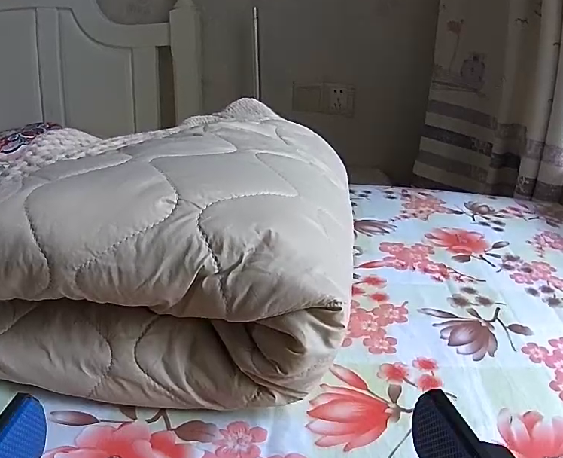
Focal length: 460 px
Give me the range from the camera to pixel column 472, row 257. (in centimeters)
44.8 centimeters, roughly.
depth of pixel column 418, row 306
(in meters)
It's about 0.357 meters away.
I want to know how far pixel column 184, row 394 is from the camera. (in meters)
0.232 meters.
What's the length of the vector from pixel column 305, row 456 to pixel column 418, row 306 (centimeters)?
About 17.9 centimeters, straight-line.
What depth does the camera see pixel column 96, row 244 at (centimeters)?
Somewhere near 20.5 centimeters.
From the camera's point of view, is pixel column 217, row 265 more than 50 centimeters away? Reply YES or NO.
NO
